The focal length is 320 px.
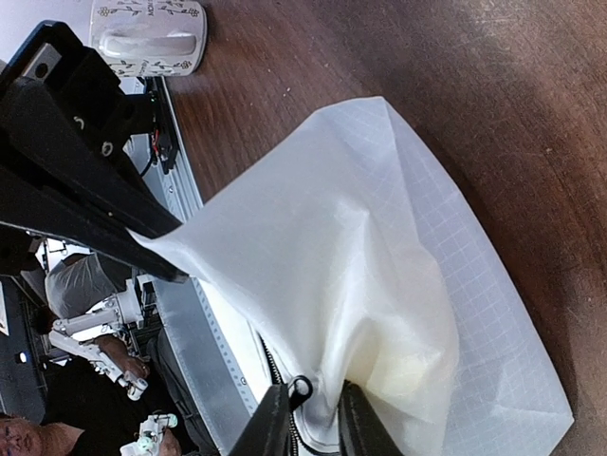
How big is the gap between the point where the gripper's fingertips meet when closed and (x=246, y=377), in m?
0.298

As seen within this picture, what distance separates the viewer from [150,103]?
1.363 feet

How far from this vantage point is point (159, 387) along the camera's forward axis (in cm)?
90.8

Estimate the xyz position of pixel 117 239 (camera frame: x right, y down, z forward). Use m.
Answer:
(-0.054, 0.004, 0.080)

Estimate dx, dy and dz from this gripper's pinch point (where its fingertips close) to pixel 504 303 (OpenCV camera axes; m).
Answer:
(0.081, -0.022, 0.024)

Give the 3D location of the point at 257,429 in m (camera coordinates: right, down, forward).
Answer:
(-0.012, 0.049, 0.066)

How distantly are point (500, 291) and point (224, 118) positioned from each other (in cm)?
25.9

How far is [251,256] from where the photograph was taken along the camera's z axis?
3.17 inches

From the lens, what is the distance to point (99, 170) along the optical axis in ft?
0.256

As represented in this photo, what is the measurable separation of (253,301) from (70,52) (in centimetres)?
12.1

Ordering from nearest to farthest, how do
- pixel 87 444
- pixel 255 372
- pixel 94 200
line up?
pixel 94 200 → pixel 255 372 → pixel 87 444

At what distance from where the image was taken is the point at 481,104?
0.109 meters

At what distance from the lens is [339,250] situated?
0.087 m

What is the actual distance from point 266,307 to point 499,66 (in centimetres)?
11.9

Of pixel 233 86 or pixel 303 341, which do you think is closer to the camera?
pixel 303 341

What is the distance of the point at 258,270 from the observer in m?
0.080

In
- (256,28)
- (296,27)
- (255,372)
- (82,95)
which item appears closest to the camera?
(82,95)

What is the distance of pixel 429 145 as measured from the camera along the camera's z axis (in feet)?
0.433

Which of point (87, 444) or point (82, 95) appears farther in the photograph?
point (87, 444)

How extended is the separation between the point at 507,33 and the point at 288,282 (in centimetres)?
12.0

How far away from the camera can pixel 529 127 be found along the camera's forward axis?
3.77 inches

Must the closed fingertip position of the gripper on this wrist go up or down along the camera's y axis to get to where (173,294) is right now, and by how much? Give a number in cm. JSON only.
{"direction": "down", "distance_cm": 7.5}

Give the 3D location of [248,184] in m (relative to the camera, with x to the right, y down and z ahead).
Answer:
(-0.016, -0.011, 0.088)

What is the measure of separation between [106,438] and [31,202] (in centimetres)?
112.5

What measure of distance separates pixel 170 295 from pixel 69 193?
569 millimetres

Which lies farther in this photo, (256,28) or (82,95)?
(256,28)

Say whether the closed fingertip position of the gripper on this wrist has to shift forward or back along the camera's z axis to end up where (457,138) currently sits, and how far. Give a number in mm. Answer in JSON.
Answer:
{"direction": "forward", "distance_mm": 29}
